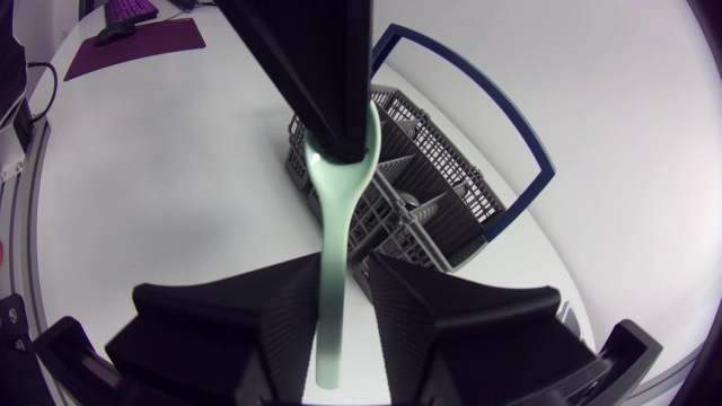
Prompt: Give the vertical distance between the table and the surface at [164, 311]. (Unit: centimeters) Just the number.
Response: 18.7

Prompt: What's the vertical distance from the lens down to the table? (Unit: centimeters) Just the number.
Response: 24.3

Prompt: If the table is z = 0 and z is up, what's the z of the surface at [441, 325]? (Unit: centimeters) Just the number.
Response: 20.9

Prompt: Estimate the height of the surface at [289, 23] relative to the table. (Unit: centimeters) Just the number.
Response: 20.7

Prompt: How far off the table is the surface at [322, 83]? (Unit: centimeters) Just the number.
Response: 18.9

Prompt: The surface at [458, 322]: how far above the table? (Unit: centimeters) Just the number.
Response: 21.1

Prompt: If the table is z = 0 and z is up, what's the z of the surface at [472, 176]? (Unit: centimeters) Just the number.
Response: 11.1

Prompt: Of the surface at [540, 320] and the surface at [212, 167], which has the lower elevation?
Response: surface at [212, 167]

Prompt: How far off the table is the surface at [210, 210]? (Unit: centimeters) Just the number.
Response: 0.0

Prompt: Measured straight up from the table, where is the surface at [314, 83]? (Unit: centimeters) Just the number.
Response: 18.7

